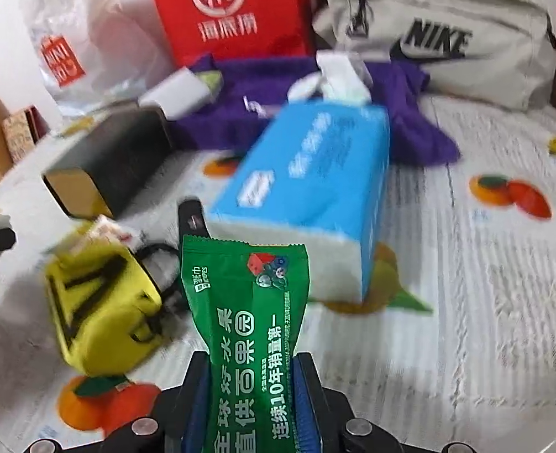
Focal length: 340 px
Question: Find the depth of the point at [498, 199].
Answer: 0.25 m

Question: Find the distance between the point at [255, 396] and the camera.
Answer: 0.10 m

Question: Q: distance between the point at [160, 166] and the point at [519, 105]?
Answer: 0.48 m

